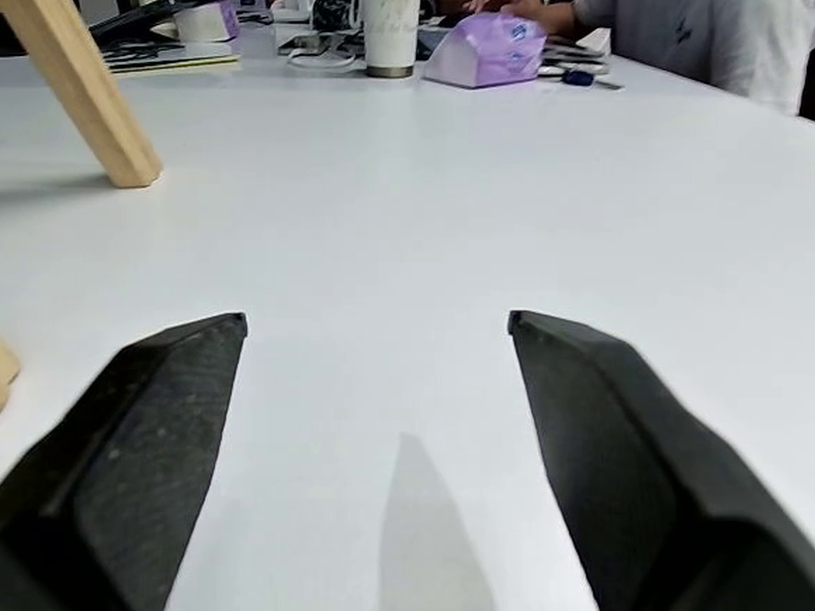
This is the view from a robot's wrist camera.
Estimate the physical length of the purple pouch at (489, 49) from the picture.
Roughly 125 mm at its longest.

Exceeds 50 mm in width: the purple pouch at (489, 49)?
yep

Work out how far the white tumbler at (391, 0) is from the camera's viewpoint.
Somewhere near 488 mm.

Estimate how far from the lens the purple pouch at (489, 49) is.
Close to 476 mm.

